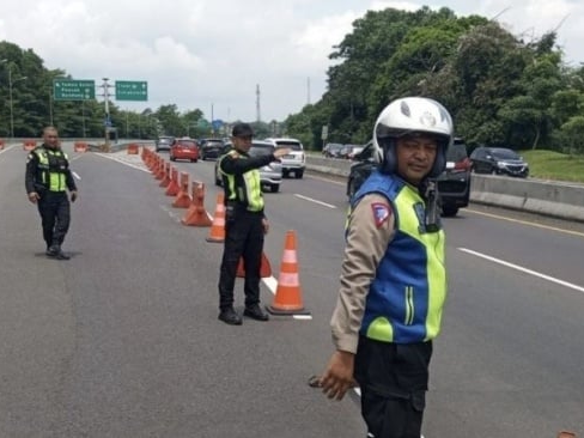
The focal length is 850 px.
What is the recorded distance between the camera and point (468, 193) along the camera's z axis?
19.5 meters

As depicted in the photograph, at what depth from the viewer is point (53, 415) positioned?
16.4 ft

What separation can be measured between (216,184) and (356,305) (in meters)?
24.5

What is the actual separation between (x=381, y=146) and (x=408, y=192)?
0.66 feet

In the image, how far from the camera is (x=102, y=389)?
18.2 ft

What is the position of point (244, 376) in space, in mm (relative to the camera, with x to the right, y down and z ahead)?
(-333, 1107, 5953)

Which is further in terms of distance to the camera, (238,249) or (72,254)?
(72,254)

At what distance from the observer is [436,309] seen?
312 centimetres

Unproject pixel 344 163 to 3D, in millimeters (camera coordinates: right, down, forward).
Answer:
(2274, -2434, 37164)

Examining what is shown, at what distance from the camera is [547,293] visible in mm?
9534

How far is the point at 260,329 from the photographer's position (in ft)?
24.4

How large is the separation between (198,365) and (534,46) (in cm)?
5476

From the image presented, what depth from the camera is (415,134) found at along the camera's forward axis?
121 inches

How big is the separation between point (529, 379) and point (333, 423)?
1.80 m

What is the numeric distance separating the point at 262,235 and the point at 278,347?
136 cm

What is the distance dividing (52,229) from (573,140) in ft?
125

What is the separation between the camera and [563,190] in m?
19.1

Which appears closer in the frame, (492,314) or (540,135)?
(492,314)

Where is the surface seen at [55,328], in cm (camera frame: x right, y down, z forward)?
(-204, 94, 724)

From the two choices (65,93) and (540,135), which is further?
(65,93)

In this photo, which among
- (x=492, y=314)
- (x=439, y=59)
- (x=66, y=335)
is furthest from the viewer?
(x=439, y=59)

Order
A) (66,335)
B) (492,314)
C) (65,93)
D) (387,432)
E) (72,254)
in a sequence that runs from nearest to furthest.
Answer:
(387,432) → (66,335) → (492,314) → (72,254) → (65,93)

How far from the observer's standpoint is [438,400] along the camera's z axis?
5.50 meters
